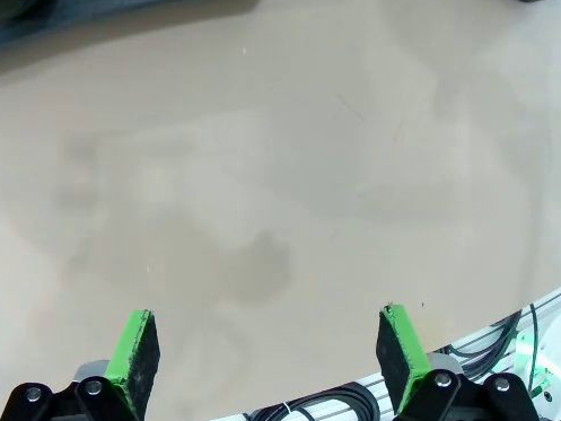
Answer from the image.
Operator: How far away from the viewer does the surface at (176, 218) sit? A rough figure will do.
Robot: 11 inches
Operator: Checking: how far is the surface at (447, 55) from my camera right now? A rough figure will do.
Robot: 12 inches
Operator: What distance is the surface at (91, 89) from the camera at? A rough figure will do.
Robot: 10 inches
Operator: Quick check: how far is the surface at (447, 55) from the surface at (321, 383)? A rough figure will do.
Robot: 12 inches
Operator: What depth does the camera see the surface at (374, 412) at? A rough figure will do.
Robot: 19 inches
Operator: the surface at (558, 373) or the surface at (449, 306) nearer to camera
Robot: the surface at (449, 306)
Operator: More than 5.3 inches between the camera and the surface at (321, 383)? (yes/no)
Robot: yes
